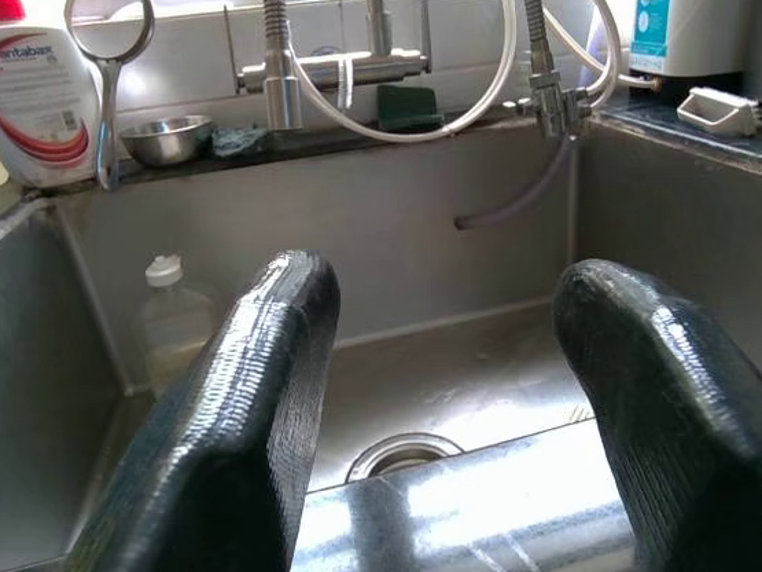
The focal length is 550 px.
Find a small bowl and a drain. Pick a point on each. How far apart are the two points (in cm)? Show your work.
Small bowl: pixel (166, 142), depth ≈ 50.2 cm
Drain: pixel (401, 451), depth ≈ 48.7 cm
Offset in the image plane ≈ 35.1 cm
Depth offset = 50.2 - 48.7 = 1.5 cm
Distance = sqrt(offset in the image plane^2 + depth offset^2) = sqrt(35.1^2 + 1.5^2) = 35.1 cm
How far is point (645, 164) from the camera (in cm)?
49.6
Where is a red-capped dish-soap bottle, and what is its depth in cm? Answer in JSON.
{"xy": [35, 105], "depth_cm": 46.4}
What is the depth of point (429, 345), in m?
0.62
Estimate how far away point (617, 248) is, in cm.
55.9
